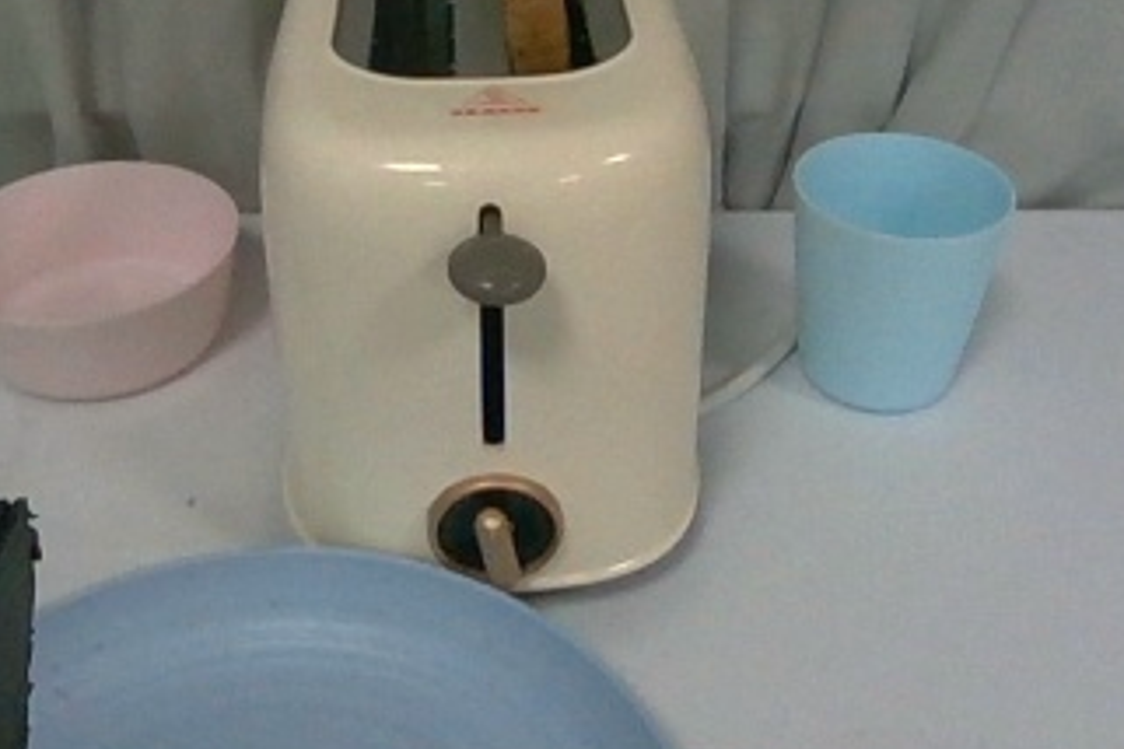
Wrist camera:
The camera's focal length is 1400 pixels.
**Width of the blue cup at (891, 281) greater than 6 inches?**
no

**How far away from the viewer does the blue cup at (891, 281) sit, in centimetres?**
47.5

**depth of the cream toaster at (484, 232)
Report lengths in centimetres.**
35.3

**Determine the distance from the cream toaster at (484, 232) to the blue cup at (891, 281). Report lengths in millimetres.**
189

